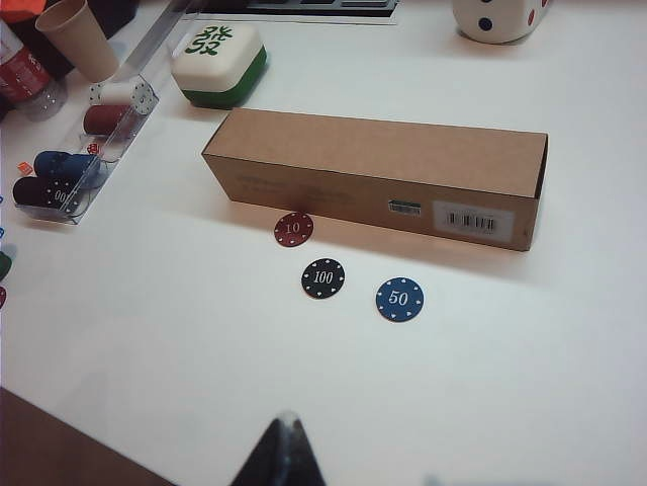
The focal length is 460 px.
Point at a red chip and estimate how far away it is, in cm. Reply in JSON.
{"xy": [293, 228], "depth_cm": 43.8}
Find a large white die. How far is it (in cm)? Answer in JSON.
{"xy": [495, 15], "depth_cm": 48.5}
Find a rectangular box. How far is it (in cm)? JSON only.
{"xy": [375, 173], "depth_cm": 36.5}
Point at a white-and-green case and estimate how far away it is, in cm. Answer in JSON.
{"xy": [217, 60], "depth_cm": 52.3}
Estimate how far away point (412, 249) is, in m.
0.396
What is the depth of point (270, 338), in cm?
38.2
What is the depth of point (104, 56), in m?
0.659
